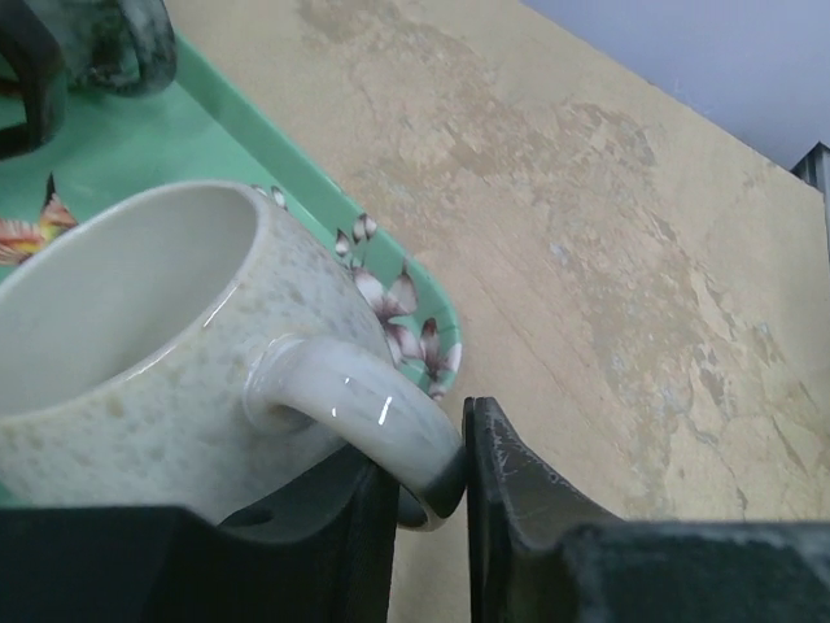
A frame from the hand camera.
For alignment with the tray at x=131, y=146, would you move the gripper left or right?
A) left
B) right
A) left
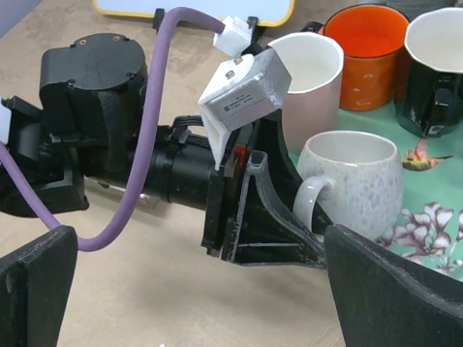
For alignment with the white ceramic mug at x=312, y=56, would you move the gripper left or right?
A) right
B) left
A) right
